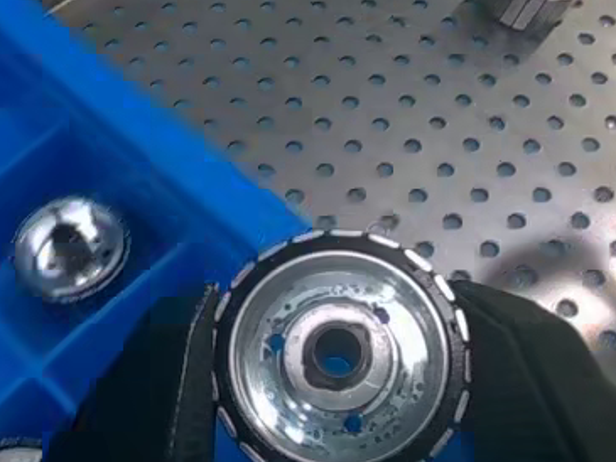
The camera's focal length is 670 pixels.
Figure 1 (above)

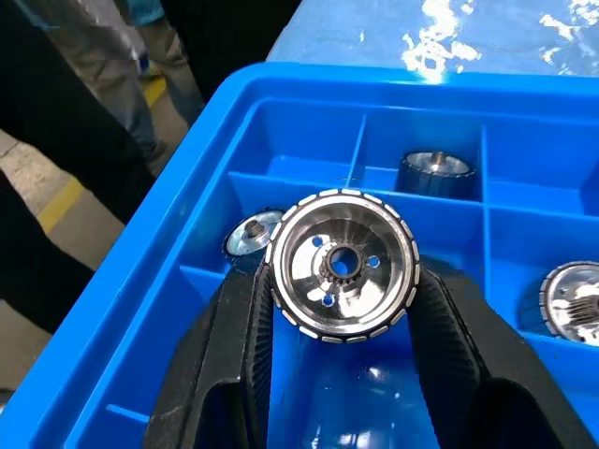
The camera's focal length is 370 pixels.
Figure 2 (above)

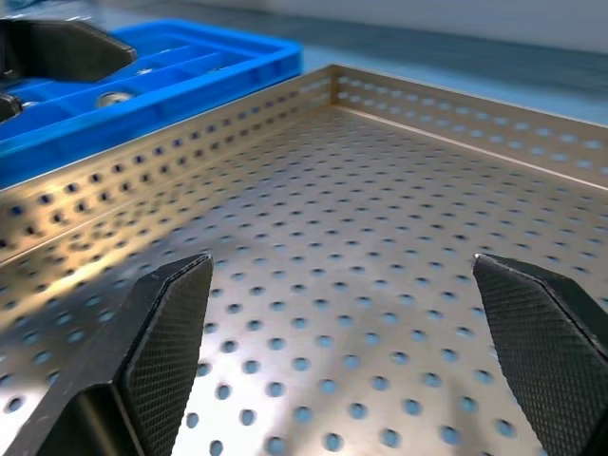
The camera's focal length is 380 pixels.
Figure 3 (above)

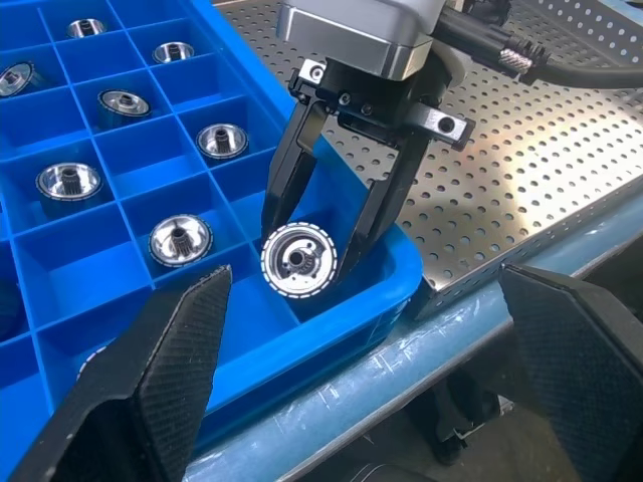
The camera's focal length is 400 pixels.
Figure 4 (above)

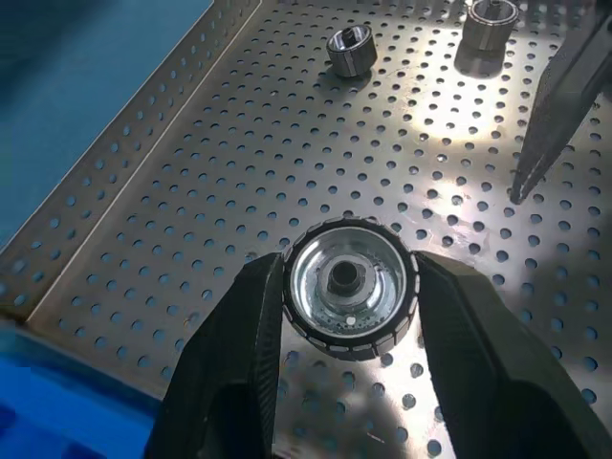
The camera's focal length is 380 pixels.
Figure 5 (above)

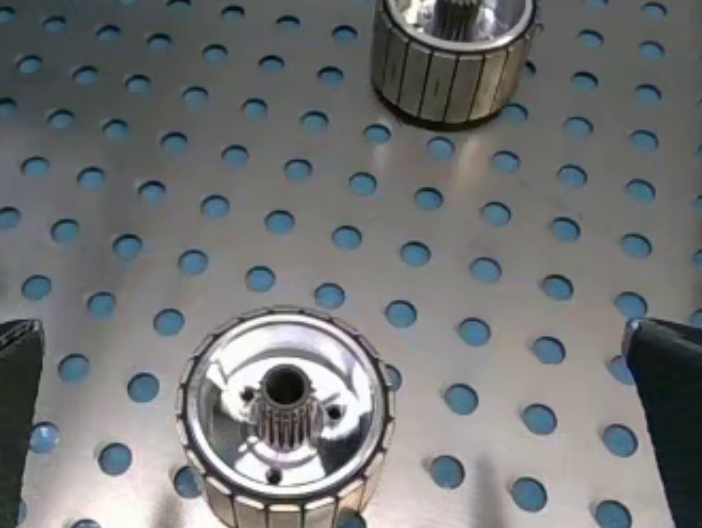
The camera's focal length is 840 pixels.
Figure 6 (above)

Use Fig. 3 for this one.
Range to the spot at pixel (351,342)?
about 16.7 centimeters
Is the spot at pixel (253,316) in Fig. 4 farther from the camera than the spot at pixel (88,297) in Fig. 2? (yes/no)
yes
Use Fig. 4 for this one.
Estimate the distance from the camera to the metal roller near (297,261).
about 19.2 centimeters
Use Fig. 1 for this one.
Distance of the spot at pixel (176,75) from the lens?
about 25.9 centimeters
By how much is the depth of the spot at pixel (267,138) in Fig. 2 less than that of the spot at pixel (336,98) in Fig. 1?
6.1 centimeters
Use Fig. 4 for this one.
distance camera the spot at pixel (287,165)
about 19.1 centimeters
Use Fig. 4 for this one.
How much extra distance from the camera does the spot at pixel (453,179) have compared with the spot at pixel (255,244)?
about 8.7 centimeters
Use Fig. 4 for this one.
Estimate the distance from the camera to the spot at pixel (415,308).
about 24.1 centimeters
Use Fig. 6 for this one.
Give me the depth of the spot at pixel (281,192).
about 19.3 centimeters
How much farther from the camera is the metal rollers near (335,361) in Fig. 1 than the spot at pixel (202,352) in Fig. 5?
3.2 centimeters
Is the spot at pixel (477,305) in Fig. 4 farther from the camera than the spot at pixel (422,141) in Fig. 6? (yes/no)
yes
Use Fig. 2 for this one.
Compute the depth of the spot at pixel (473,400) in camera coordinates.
about 6.2 centimeters
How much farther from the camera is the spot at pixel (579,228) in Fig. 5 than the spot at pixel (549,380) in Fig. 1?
13.1 centimeters
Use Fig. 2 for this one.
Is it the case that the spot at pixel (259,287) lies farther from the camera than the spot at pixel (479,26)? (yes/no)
no
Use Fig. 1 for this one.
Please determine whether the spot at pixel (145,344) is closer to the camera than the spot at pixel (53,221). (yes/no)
yes
